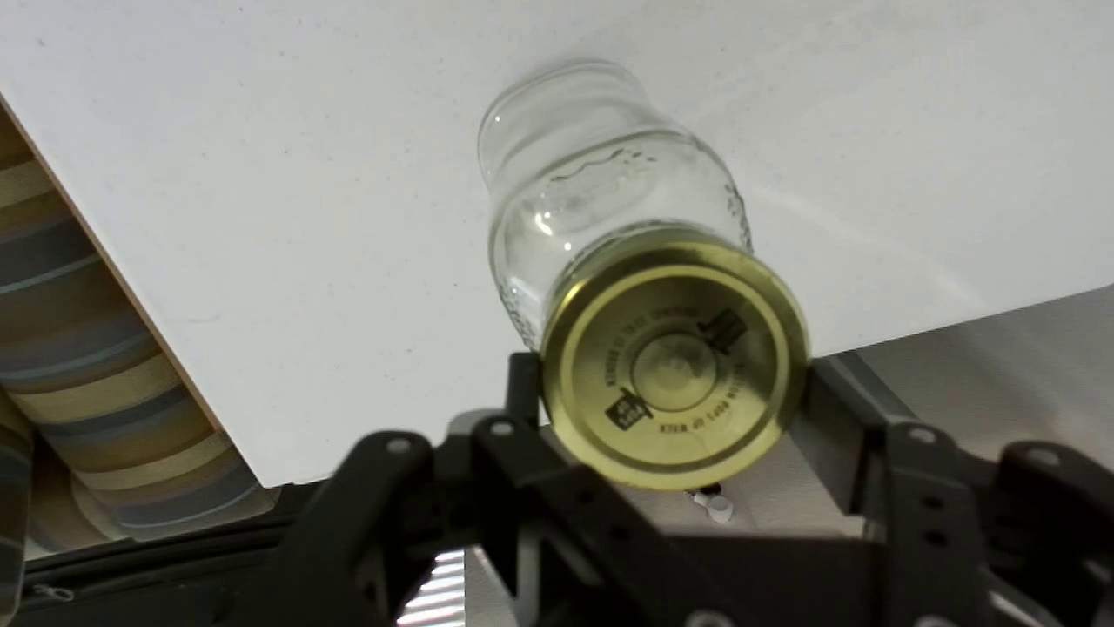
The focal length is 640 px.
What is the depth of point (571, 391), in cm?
15.3
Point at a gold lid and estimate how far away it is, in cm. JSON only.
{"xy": [674, 342], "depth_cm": 15.2}
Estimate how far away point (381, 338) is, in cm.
36.4
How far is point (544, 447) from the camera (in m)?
0.115
